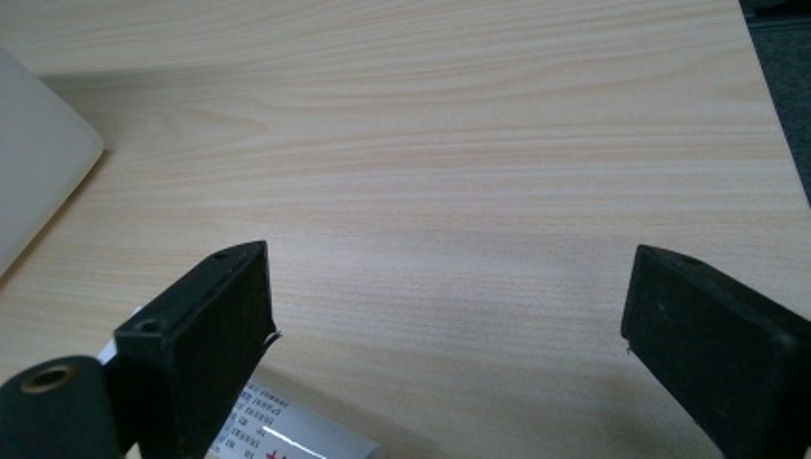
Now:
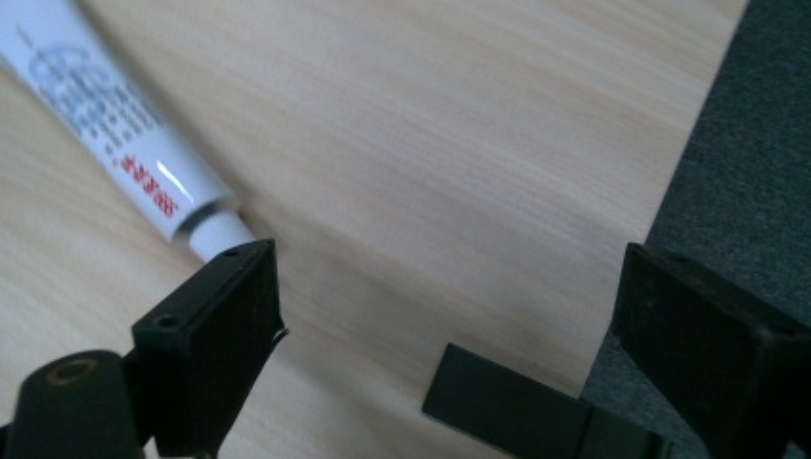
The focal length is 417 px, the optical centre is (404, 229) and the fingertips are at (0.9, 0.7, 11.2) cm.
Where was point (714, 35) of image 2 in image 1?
[756, 118]
